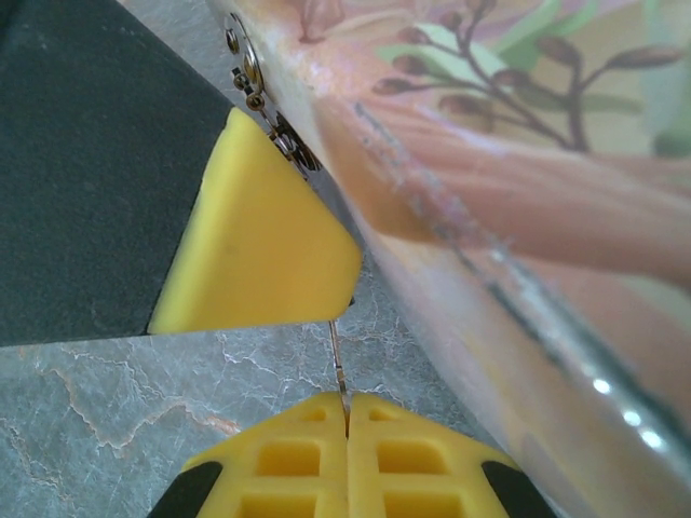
Operator: what depth is point column 150, row 153 at
In cm, please. Return JSON.
Robot: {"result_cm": 6}
Operator: Work out how far point column 438, row 395 is from the camera's viewpoint. In cm, please. Return JSON.
Robot: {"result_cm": 16}
Operator: point column 309, row 359 further than 40 cm from cam
Return JSON.
Robot: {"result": false}
Operator: How far does the camera sit from point column 371, row 341? In cm, please. Return JSON.
Robot: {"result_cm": 18}
Operator: Is point column 422, row 357 more than 6.7 cm from where the picture was taken? Return JSON.
Robot: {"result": true}
